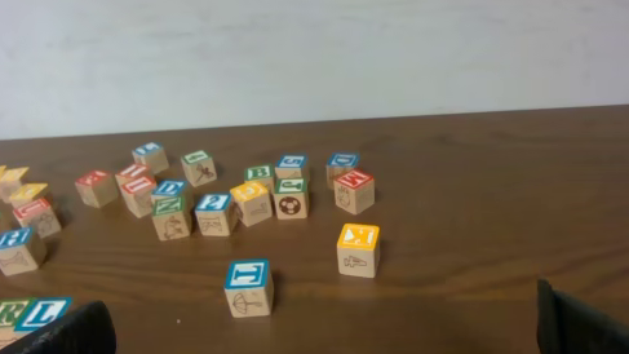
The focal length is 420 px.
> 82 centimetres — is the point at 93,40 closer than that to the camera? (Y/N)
Y.
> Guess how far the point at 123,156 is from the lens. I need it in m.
Around 0.588 metres.
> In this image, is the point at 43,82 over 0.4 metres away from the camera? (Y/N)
Y.
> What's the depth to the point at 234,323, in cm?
Around 30.9 centimetres.
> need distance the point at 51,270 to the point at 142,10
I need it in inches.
Around 14.2 inches.
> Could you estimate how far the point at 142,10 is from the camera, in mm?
Around 567 millimetres.
